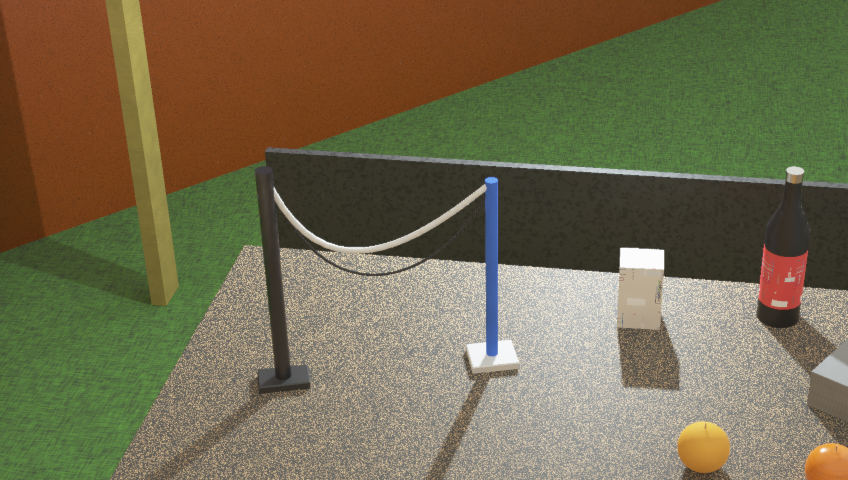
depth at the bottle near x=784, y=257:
2.46 m
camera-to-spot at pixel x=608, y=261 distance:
2.95 m
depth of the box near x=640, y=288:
2.50 m
